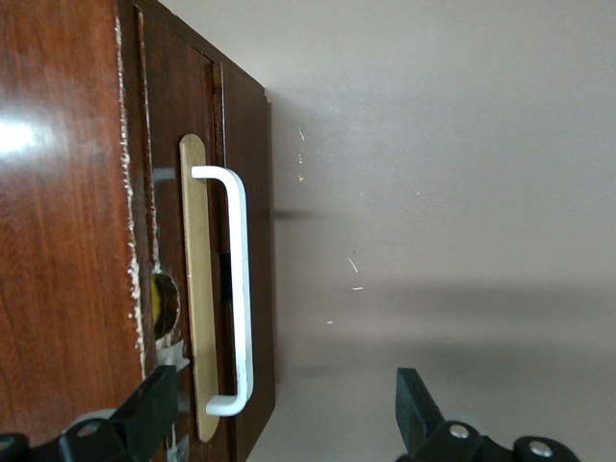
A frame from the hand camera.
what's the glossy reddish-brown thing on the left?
It looks like a piece of wooden furniture, probably a cabinet.
Is the handle at <236, 290> at less than 0.14 m from the camera?
Nope
How far is the point at <38, 378> located from the point at <207, 239> (m)? Just the number.
0.123
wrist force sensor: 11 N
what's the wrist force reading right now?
The wrist force sensor reads 11 N.
The point at <56, 269> is how far from the camera (m)? Just the number.
0.200
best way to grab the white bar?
Close the jaws around its long straight section.
how far the handle at <236, 290> from the point at <130, 185>
Use m. Just the number.
0.088
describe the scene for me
A dark wooden cabinet with a white pull handle on a tan strip fills the left side, with a round hole beside the strip. A plain pale surface with a few small marks takes up the right side. Black gripper fingers show along the bottom edge.
